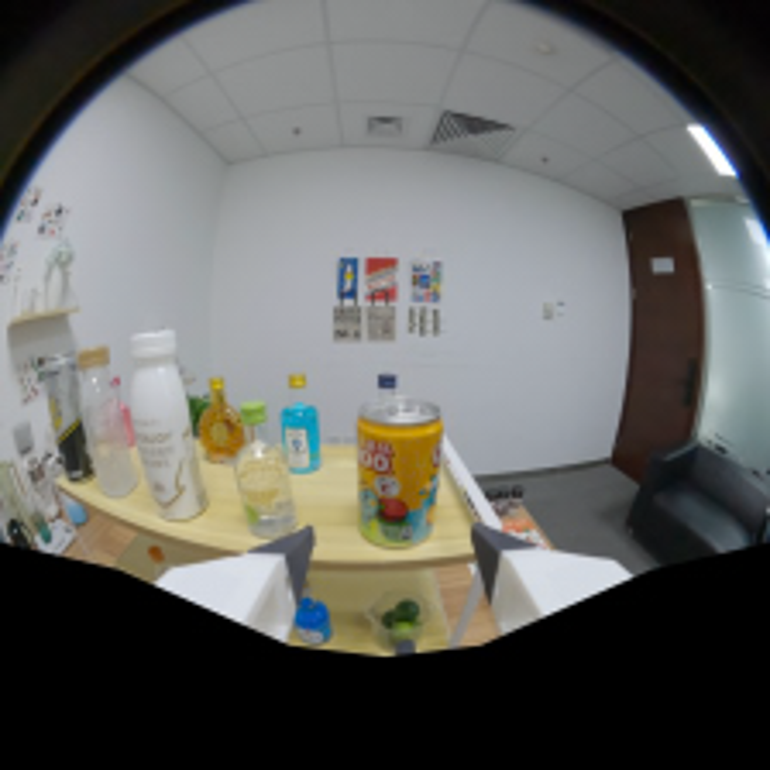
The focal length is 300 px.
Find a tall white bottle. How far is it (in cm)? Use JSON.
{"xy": [166, 424], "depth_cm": 17.0}
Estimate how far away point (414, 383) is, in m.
2.036
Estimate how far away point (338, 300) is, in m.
1.893
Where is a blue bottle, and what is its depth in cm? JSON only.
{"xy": [300, 427], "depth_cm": 27.6}
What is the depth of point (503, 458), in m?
2.209
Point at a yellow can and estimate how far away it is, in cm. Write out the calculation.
Pixel: (400, 472)
Edge pixels: (359, 470), (438, 470)
Size in pixels = 438 − 359 = 79 px
True size ≈ 4.8 cm
Distance from the camera = focal length × true size ÷ size in pixels = 300 × 4.8 ÷ 79 = 18.2 cm
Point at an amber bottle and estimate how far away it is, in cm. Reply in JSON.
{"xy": [218, 424], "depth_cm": 28.5}
